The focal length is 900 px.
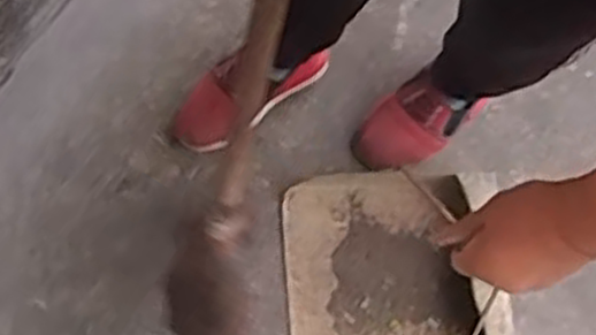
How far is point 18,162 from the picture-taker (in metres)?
1.167

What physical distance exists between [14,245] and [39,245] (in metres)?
0.030

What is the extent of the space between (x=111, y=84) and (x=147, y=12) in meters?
0.115

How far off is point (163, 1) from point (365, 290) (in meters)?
0.475

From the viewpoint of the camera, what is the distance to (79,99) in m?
1.191

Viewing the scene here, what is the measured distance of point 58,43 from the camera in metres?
1.210

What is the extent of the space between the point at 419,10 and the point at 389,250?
0.346 m

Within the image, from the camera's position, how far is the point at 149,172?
1182 millimetres

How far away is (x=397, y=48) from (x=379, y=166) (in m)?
0.182

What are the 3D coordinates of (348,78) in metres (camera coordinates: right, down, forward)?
(0.069, -0.122, 1.243)

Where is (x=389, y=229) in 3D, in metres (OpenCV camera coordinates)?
(0.120, 0.081, 1.170)

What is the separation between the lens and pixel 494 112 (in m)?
1.228

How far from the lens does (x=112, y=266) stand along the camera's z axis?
3.774 ft

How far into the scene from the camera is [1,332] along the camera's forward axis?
1119mm

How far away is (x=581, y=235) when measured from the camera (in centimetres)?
51.9

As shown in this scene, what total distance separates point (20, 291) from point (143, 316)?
154mm

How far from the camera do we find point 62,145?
1175 millimetres

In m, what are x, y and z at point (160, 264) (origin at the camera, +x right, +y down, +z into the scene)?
(-0.176, 0.124, 1.159)
